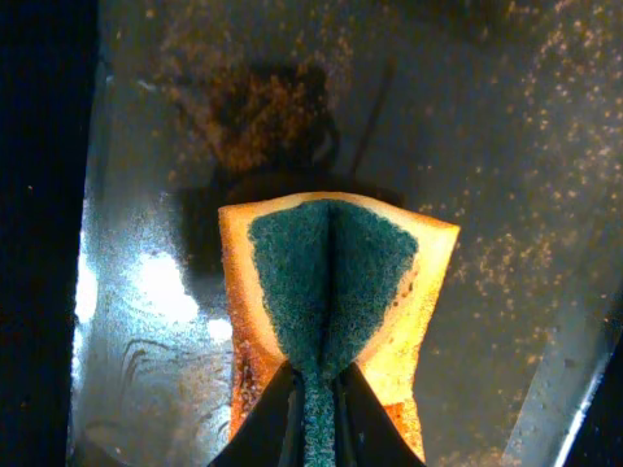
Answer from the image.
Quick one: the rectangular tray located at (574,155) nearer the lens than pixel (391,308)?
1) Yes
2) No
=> 2
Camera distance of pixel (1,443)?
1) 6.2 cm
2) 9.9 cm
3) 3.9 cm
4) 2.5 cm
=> 2
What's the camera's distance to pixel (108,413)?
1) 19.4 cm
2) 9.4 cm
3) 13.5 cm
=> 3
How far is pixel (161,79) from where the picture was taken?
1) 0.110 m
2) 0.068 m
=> 1
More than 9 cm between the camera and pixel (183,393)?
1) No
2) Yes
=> 2
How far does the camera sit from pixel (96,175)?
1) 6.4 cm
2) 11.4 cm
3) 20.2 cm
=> 2
